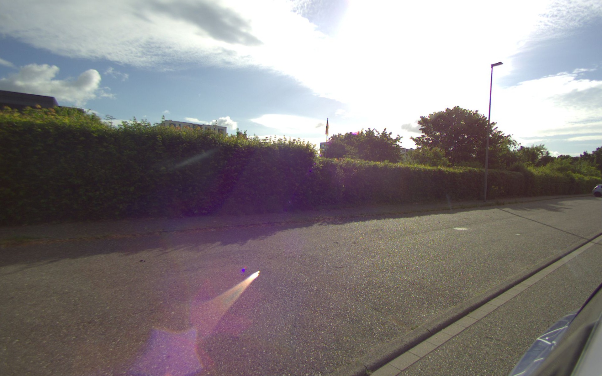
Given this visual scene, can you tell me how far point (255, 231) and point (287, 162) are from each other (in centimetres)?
376

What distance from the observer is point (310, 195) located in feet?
36.1

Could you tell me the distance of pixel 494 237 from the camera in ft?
26.2

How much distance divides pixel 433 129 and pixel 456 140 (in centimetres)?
429

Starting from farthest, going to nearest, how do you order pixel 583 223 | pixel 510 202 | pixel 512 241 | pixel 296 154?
pixel 510 202, pixel 583 223, pixel 296 154, pixel 512 241

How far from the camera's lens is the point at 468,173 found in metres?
19.6

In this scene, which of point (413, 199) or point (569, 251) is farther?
point (413, 199)

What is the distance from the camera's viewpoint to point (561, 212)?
15.1 meters

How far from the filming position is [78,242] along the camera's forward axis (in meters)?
5.44

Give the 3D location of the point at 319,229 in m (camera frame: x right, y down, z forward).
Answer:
(0.57, 1.10, 7.88)

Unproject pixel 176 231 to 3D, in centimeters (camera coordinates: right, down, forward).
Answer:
(-261, 99, 677)

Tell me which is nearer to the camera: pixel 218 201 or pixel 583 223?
pixel 218 201

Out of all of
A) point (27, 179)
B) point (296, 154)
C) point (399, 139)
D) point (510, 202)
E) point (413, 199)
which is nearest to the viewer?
point (27, 179)

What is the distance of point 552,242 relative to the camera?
7693 mm

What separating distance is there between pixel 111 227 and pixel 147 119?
2757mm

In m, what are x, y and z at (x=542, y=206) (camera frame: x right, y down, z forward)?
(13.99, 1.23, 17.74)

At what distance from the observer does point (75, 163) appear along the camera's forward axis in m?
6.90

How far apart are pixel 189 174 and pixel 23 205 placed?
3469mm

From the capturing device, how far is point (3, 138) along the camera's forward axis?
6.13m

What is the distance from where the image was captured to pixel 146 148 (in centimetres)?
780

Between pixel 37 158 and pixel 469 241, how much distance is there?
9706mm

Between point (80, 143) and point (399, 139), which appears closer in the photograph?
point (80, 143)

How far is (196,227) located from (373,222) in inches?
203
